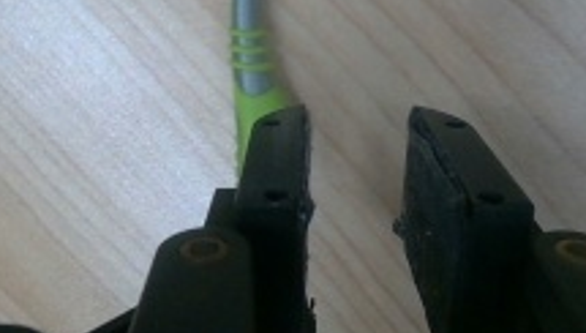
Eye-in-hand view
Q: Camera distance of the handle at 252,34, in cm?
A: 12.9 cm.
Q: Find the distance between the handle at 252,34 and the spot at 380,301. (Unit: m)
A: 0.069 m.
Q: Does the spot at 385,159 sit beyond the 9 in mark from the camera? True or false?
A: False.
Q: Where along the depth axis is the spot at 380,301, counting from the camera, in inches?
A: 5.6 in.
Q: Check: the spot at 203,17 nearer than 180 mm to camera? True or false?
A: True.
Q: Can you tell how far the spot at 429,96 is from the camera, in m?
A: 0.133 m.
